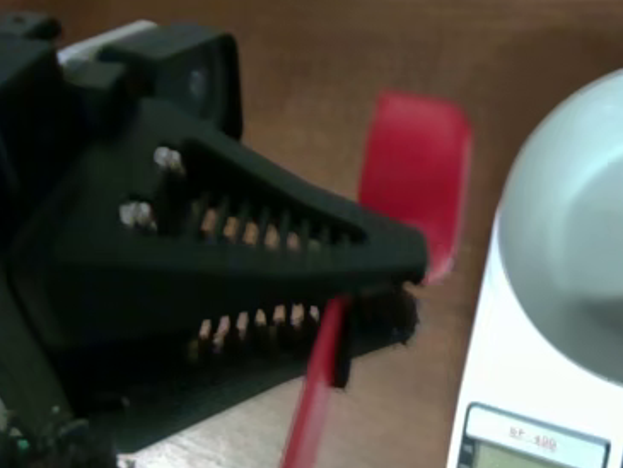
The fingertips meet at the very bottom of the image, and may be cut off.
The fingertips would draw level with the white digital scale at x=553, y=427 after a forward move of 13cm.
To line up with the white digital scale at x=553, y=427, the gripper must shift right.
Compared with the fingertips, the red scoop sits off to the side by 1cm to the right.
To be level with the red scoop, the gripper must still advance 7cm.
Going by the hand-eye camera, the hand must shift toward the red scoop up.
